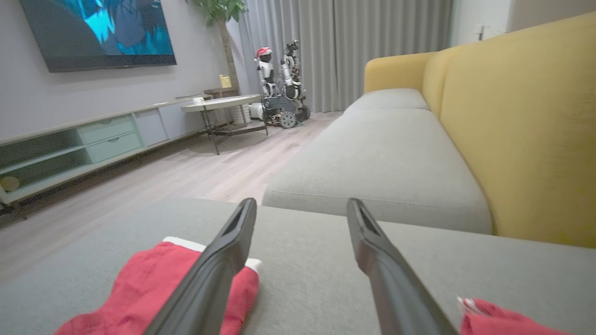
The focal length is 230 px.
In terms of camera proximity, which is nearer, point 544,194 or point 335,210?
point 544,194

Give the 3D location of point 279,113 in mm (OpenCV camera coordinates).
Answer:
(-243, -933, 2945)

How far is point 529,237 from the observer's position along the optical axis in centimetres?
40.5

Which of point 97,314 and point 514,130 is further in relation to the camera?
point 514,130

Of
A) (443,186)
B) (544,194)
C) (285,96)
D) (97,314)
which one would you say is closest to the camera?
(97,314)

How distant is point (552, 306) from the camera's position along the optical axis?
0.729 ft

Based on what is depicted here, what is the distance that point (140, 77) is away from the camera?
2.241 metres

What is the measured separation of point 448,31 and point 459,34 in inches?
23.33

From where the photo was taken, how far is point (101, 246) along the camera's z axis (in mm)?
425

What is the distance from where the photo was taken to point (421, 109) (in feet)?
4.341

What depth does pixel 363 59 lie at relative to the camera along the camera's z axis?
313.4cm

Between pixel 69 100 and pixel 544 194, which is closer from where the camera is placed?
pixel 544 194

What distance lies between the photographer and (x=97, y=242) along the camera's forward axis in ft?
1.450

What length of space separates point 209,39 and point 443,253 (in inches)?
140.83

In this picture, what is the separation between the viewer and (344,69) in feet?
10.751

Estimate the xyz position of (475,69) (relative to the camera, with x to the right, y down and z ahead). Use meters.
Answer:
(0.570, -0.379, 0.719)

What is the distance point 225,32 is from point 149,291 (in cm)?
365.3

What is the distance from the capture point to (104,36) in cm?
189.0

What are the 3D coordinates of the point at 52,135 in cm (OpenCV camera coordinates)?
(-170.6, -35.4, 151.8)

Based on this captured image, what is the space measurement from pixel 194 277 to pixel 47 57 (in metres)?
2.566

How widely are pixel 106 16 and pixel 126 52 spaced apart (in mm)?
304

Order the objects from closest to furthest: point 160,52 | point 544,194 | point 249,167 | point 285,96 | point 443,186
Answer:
1. point 544,194
2. point 443,186
3. point 249,167
4. point 160,52
5. point 285,96

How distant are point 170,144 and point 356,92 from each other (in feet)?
8.567
